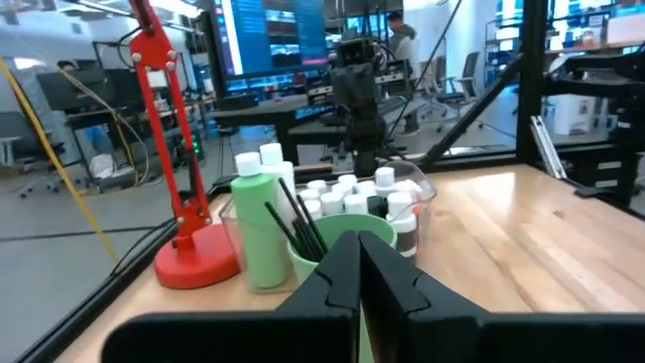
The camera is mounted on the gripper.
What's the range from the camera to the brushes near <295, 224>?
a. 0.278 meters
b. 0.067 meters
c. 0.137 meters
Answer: a
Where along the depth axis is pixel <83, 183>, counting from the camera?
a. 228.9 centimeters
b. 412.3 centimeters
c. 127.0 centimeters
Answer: b
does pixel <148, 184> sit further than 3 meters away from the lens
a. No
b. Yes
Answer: b
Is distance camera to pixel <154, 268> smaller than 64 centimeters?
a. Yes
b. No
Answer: a
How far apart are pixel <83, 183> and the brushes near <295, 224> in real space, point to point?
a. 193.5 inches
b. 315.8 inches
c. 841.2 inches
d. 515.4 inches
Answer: a
